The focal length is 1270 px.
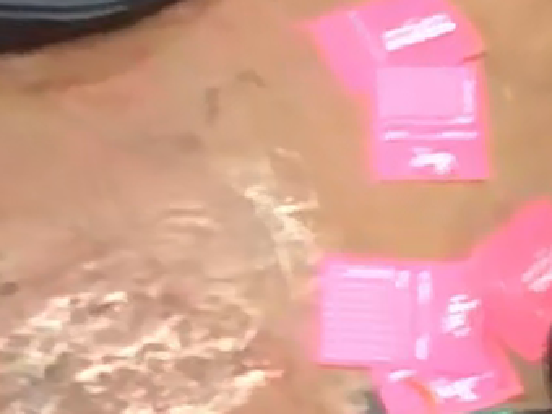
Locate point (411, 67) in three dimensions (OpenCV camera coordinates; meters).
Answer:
(0.070, -0.072, 0.653)

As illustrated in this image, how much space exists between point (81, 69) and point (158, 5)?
5.4cm

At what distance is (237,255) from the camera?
58.7 centimetres

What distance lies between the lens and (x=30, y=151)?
629 mm

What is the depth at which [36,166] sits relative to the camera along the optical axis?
62.3 cm

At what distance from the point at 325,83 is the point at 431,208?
9.6cm

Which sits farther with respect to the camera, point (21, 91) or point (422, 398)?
point (21, 91)

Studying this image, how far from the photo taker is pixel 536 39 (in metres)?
0.655

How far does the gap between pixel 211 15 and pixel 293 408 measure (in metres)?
0.242

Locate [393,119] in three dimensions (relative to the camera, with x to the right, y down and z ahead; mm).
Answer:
(59, -44, 633)

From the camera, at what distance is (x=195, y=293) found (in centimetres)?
57.7

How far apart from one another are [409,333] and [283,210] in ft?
0.293

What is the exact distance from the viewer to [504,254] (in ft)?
1.904

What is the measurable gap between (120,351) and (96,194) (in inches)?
3.43

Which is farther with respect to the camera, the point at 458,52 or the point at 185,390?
the point at 458,52

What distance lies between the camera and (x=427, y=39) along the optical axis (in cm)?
66.0

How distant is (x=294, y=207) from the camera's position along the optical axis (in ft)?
1.986

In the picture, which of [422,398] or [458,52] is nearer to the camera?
[422,398]

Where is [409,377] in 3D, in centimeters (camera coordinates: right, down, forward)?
(5.8, 7.4, 54.8)

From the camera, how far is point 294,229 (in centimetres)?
59.5

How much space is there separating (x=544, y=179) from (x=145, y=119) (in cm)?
19.9
